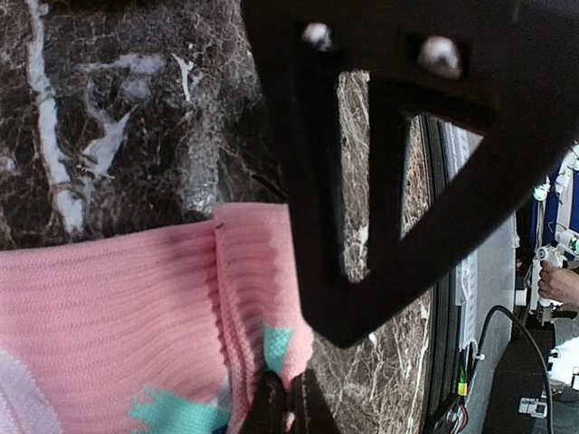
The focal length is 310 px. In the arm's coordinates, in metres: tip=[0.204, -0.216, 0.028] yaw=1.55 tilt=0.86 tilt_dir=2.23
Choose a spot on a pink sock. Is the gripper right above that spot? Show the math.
Pink sock: at (151, 330)
Spot straight below the gripper: (260, 369)
Offset right in the image ≈ -0.041 m
Offset up in the image ≈ 0.023 m
Image right, in the arm's axes = (cos(yaw), sin(yaw)) = (cos(1.55), sin(1.55)) = (0.021, 1.000)
Image up, in the arm's axes = (-sin(yaw), cos(yaw)) = (-1.000, 0.021)
Move = offset right · image right + offset up · image up = -0.041 · (0.021, 1.000) + 0.023 · (-1.000, 0.021) = (-0.024, -0.041) m
Target = tip + move = (0.204, -0.216) + (-0.024, -0.041) = (0.180, -0.257) m
Length of the move = √((-0.024)² + (-0.041)²) = 0.048 m
Lined up (within 0.02 m)? 0.048 ≥ 0.02, so no
